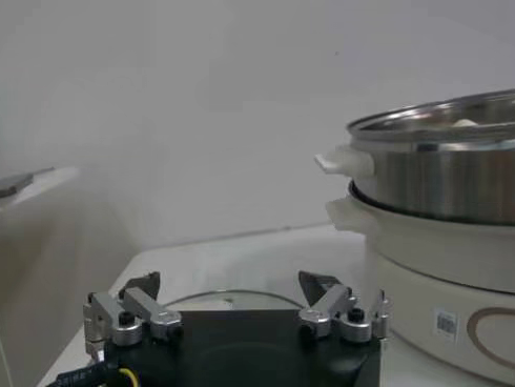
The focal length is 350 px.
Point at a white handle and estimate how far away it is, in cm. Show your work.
Pixel: (348, 161)
Edges: (316, 161), (373, 161)
Span in pixels = 373 - 316 = 57 px
Real span ~ 5.8 cm
Depth = focal length * real span / span in pixels = 350 * 5.8 / 57 = 35.6 cm
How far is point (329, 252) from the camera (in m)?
0.586
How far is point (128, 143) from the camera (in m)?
0.725
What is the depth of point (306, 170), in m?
0.695
